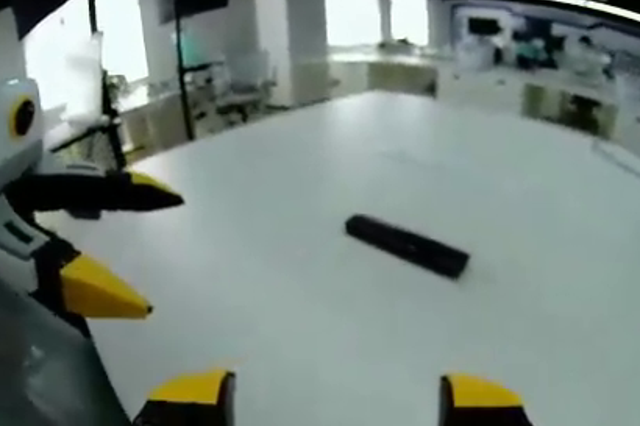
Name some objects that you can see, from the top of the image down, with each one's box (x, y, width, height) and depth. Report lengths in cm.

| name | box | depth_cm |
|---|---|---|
| black monitor | [467, 17, 34, 19] | 414.9 |
| black monitor | [526, 17, 25, 22] | 355.7 |
| black rectangular object | [345, 215, 125, 64] | 33.5 |

